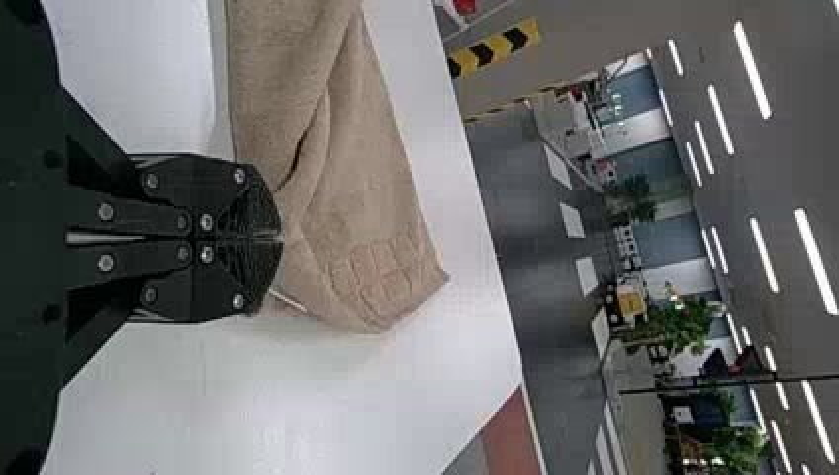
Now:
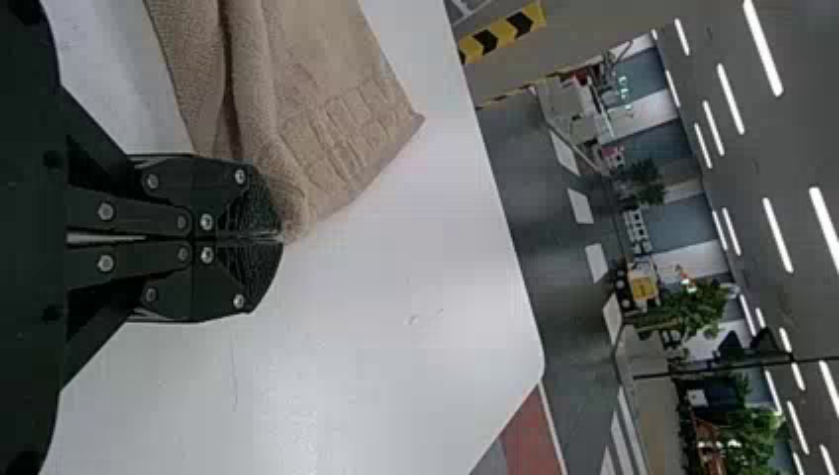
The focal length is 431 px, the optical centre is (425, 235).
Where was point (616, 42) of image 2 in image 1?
[610, 60]
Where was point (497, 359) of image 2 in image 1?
[473, 366]
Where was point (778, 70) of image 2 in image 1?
[767, 94]
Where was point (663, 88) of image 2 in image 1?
[656, 106]
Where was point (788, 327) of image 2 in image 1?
[773, 346]
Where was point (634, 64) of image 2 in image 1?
[628, 82]
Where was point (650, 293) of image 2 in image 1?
[638, 309]
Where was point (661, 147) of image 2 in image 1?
[653, 164]
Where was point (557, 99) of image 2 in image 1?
[551, 114]
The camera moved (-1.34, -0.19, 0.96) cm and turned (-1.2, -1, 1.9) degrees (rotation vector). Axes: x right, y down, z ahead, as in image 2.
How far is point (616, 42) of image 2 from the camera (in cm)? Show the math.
Match in image 1: (610, 60)
Lens distortion: small
With the camera's turn undone = (610, 60) rotated by (1.2, 1, -1.9) degrees = (615, 42)
Shift in x = 615 − 616 = -1 px, too small to triangulate
Depth by eye ≈ 255.8 cm
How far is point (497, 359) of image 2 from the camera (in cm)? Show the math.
Match in image 1: (473, 366)
Lens distortion: small
With the camera's turn undone = (473, 366) rotated by (1.2, 1, -1.9) degrees = (484, 355)
Shift in x = 484 − 497 = -13 px
Pixels from centre = 484 − 425 = 59 px
Depth = (focal length × move right − pixels from centre × move ahead) ÷ shift = (431 × (-1.34) − 59 × 0.96) ÷ (-13) = (-577.54 − 56.64) ÷ (-13) = -634.18 ÷ (-13) = 48.8 cm
